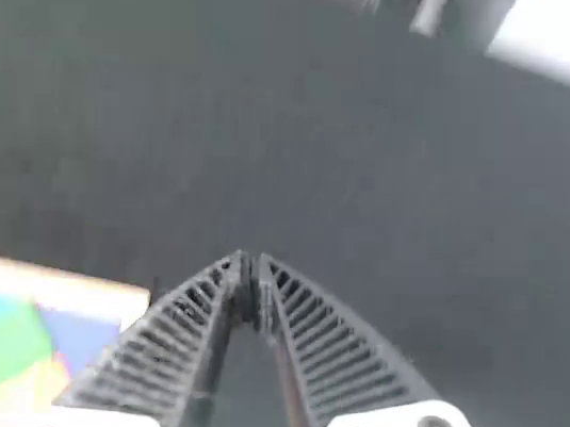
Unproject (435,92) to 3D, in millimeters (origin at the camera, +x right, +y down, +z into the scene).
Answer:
(128, -103, 410)

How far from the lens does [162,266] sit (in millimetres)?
292

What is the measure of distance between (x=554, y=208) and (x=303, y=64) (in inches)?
9.00

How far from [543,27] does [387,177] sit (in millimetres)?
563

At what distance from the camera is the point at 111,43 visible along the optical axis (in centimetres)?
36.2

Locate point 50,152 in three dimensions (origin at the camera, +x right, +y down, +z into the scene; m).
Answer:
(-0.150, -0.039, 0.310)

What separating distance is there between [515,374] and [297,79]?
0.260 m

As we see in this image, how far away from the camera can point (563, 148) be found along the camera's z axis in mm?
412

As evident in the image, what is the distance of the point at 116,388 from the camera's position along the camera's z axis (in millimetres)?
84

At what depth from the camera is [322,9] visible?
0.425 metres

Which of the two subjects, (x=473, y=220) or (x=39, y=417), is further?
(x=473, y=220)

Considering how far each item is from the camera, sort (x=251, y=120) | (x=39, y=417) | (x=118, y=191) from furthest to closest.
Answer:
1. (x=251, y=120)
2. (x=118, y=191)
3. (x=39, y=417)

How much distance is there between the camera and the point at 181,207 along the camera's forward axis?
12.30 inches

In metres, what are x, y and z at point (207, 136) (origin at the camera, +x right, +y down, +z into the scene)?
(-0.055, -0.054, 0.341)

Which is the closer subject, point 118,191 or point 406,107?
point 118,191

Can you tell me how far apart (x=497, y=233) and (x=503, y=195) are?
1.44 inches

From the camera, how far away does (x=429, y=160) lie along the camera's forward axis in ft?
1.233

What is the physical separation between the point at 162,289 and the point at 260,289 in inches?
7.22

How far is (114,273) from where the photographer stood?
284mm

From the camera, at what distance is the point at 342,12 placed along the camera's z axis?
0.428m

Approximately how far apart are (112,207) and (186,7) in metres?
0.190

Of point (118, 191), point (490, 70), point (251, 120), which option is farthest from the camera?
point (490, 70)

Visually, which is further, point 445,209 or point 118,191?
point 445,209
